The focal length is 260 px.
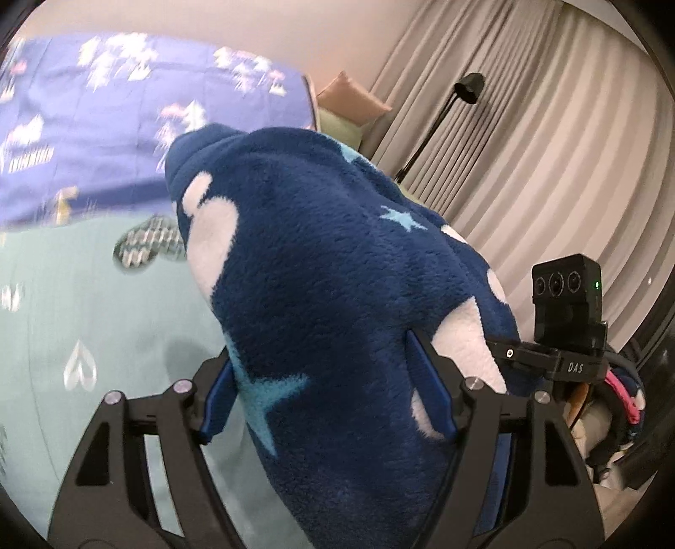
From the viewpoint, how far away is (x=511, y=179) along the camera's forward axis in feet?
3.029

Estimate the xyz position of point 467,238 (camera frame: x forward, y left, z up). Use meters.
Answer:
(1.109, -0.672, 0.138)

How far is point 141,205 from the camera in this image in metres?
0.485

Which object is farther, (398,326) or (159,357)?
(159,357)

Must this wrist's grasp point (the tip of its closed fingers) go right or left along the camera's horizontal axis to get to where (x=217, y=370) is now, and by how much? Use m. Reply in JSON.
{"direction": "left", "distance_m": 0.040}

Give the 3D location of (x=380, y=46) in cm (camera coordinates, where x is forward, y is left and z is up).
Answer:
(112.3, -32.6, 133.1)

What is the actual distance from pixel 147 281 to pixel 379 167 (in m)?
1.367

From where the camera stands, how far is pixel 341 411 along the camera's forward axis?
0.286 feet

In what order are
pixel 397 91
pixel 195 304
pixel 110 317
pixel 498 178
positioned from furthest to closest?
pixel 397 91
pixel 498 178
pixel 195 304
pixel 110 317

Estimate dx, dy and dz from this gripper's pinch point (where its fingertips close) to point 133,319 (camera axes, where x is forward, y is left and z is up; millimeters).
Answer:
(106, 223, -26)

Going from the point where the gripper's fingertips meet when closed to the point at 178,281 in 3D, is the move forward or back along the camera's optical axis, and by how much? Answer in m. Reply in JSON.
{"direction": "forward", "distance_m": 0.184}

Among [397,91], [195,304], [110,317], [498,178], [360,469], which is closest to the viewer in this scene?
[360,469]

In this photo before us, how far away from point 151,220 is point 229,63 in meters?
0.846

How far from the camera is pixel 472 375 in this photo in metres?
0.087

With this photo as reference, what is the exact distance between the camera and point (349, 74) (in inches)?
46.82

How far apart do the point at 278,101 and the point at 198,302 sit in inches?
38.10

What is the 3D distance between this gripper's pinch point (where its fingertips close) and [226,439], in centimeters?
16.8

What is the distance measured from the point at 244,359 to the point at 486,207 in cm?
125.0

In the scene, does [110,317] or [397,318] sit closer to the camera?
[397,318]

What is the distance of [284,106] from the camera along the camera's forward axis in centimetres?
94.2

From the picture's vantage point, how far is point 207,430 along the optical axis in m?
0.061

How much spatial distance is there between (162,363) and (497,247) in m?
1.267

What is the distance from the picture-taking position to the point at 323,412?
0.289 feet

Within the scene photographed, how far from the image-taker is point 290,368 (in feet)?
0.300

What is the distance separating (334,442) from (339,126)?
1.339 metres

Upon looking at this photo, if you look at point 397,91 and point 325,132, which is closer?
point 325,132

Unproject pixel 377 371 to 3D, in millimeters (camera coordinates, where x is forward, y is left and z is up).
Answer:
(90, -19, -39)
